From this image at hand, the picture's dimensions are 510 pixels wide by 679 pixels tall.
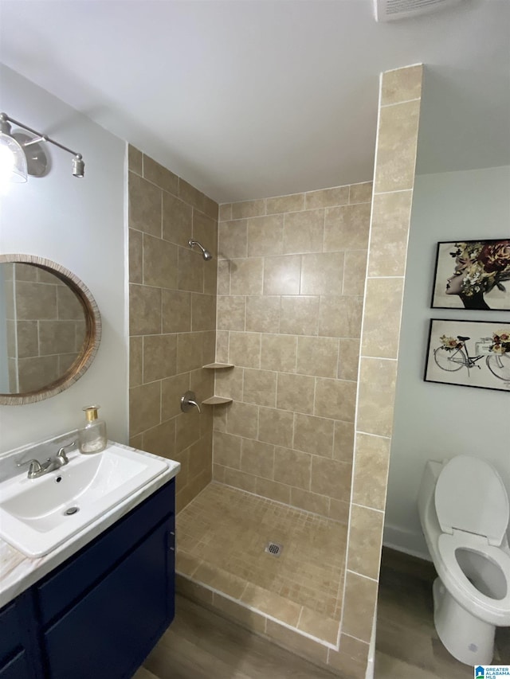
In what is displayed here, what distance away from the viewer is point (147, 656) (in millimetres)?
1171

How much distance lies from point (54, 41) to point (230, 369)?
1.89 m

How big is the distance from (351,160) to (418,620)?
2497mm

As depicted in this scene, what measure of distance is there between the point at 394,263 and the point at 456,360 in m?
1.03

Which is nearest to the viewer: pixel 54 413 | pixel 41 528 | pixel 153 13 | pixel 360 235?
pixel 153 13

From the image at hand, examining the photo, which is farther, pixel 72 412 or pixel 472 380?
pixel 472 380

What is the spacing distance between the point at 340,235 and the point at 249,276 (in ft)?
2.37

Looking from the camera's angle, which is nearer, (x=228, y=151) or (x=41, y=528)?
(x=41, y=528)

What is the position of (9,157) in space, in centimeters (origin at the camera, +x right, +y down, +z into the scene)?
(-83, -62, 91)

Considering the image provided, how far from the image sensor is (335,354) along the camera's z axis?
74.4 inches

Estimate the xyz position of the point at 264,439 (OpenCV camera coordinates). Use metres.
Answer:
(0.08, 0.80, 2.15)

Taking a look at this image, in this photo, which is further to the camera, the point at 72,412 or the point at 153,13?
the point at 72,412

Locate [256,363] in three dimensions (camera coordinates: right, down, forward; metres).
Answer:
(0.01, 0.19, 2.14)

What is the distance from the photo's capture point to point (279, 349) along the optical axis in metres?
2.05

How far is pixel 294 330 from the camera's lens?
1994 mm

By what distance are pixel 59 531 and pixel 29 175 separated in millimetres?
1258

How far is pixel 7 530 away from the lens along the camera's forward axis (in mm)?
788

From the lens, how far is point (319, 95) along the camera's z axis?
1052mm

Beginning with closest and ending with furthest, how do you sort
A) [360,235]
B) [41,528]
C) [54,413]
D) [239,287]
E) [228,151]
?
[41,528] < [54,413] < [228,151] < [360,235] < [239,287]

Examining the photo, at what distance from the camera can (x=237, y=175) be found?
67.1 inches

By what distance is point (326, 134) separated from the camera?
4.18ft

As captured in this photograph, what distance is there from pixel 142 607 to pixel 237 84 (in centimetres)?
206

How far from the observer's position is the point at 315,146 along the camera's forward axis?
1.37m
